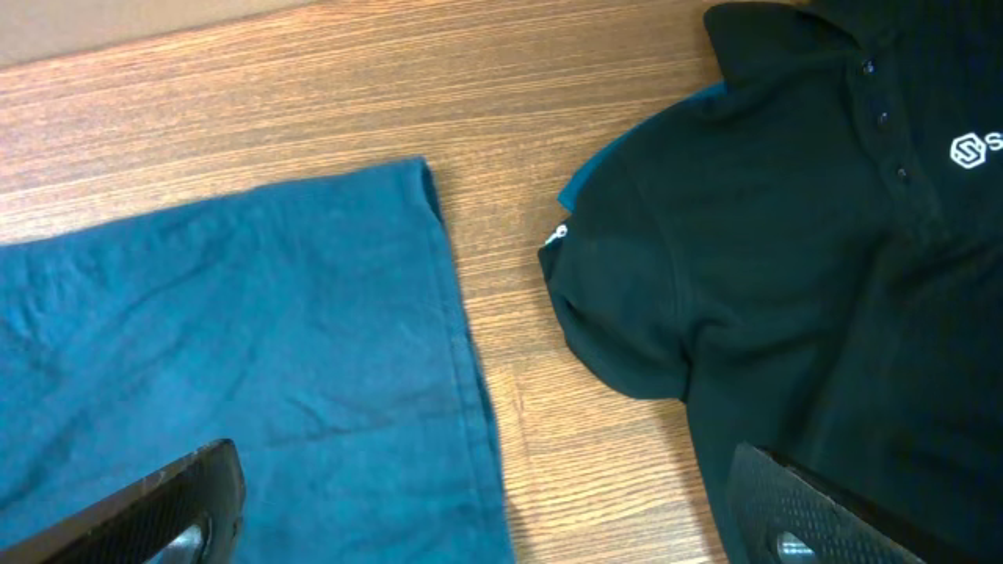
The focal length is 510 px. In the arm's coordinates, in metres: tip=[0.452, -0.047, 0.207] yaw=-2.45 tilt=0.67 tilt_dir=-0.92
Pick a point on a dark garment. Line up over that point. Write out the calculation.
Dark garment: at (245, 318)
Spot straight below the gripper: (486, 423)
Error right in the picture ~ -0.151 m
Error up in the picture ~ 0.061 m
Picture right, in the arm's axes = (cos(yaw), sin(yaw)) = (cos(-2.45), sin(-2.45)) = (-0.770, -0.638)
Picture up, in the arm's axes = (-sin(yaw), cos(yaw)) = (0.638, -0.770)
Move = error right * picture right + error up * picture up = -0.151 * (-0.770, -0.638) + 0.061 * (0.638, -0.770) = (0.155, 0.049) m
Goal = tip + move = (0.452, -0.047) + (0.155, 0.049) = (0.607, 0.002) m
Distance to move = sqrt(0.155**2 + 0.049**2) = 0.163 m
Lined up already (within 0.02 m)? 0.163 >= 0.02, so no
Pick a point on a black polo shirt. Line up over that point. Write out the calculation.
Black polo shirt: at (771, 259)
Spot straight below the gripper: (486, 423)
Error right in the picture ~ 0.171 m
Error up in the picture ~ 0.096 m
Picture right, in the arm's axes = (cos(yaw), sin(yaw)) = (cos(-2.45), sin(-2.45)) = (-0.770, -0.638)
Picture up, in the arm's axes = (-sin(yaw), cos(yaw)) = (0.638, -0.770)
Move = error right * picture right + error up * picture up = 0.171 * (-0.770, -0.638) + 0.096 * (0.638, -0.770) = (-0.070, -0.183) m
Goal = tip + move = (0.452, -0.047) + (-0.070, -0.183) = (0.382, -0.230) m
Distance to move = sqrt((-0.070)**2 + (-0.183)**2) = 0.196 m
Lined up already (within 0.02 m)? 0.196 >= 0.02, so no
